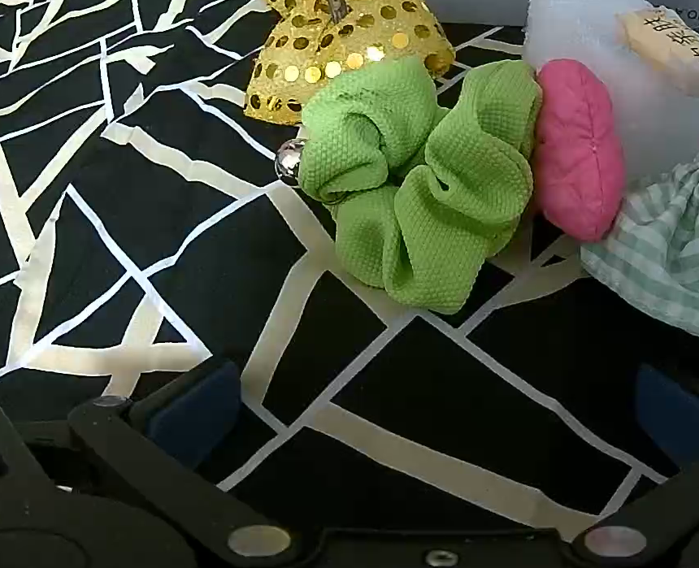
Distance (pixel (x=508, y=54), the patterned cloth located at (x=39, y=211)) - 8.4 inches
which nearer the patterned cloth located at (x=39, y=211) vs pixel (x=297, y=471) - pixel (x=297, y=471)
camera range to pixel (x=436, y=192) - 5.8 inches
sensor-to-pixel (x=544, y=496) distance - 5.2 inches
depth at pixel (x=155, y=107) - 9.6 inches
